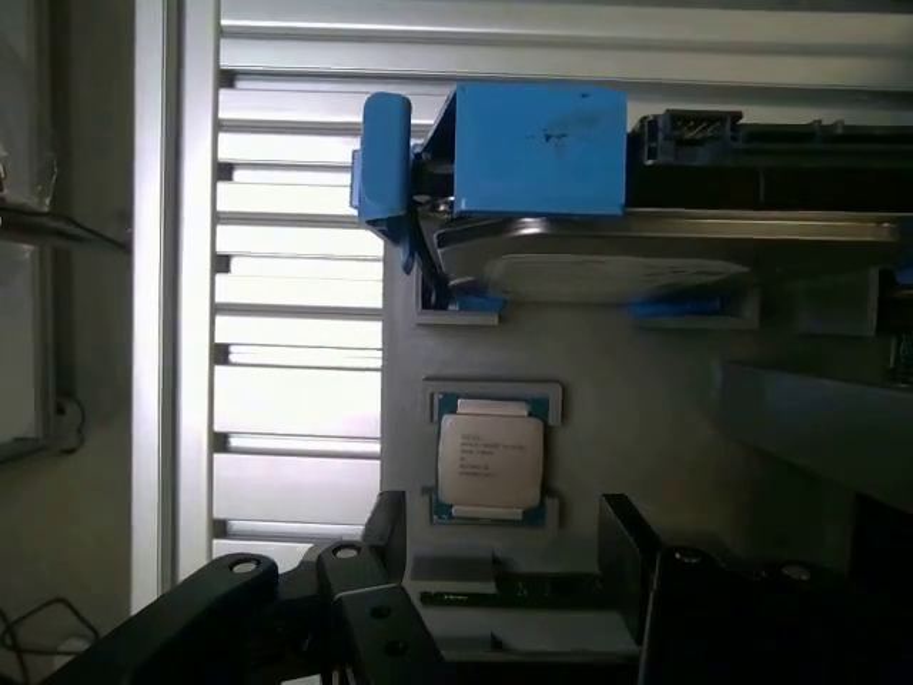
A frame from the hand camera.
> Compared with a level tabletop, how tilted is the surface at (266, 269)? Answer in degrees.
0
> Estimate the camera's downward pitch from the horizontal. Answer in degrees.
86
